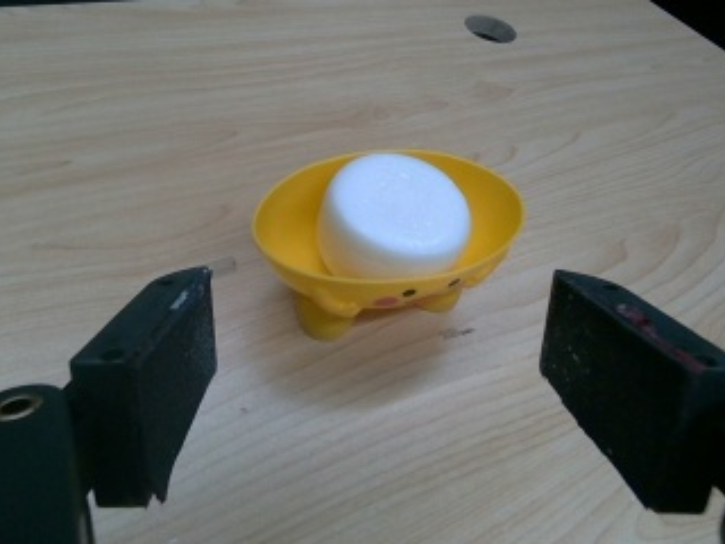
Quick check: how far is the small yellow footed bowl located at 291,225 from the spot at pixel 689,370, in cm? 17.3 centimetres
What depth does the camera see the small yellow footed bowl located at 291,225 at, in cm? 22.0 centimetres
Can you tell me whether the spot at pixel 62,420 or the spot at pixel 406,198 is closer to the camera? the spot at pixel 62,420
